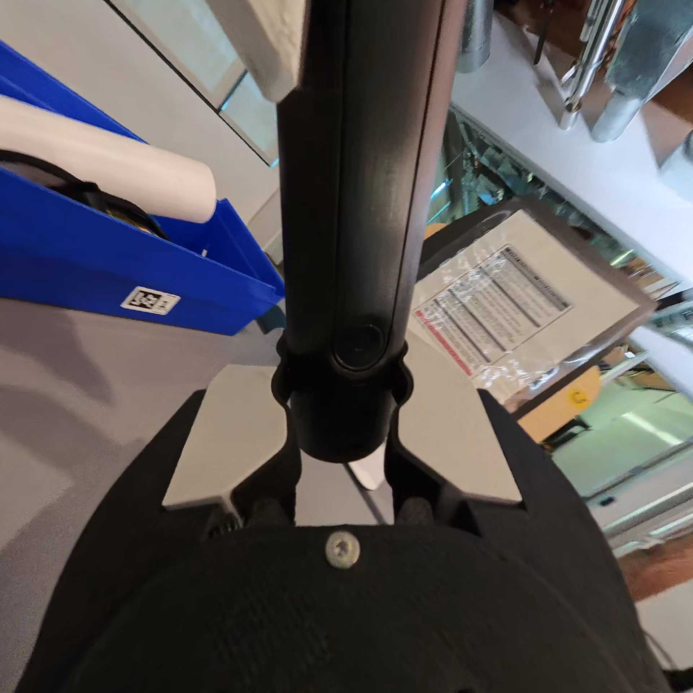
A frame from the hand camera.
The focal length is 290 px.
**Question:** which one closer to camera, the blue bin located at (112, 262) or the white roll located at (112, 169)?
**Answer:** blue bin

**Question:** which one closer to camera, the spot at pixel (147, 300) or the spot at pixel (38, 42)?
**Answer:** spot at pixel (147, 300)

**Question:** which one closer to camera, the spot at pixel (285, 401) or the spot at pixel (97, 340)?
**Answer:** spot at pixel (285, 401)

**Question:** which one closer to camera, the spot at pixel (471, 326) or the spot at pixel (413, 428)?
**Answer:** spot at pixel (413, 428)

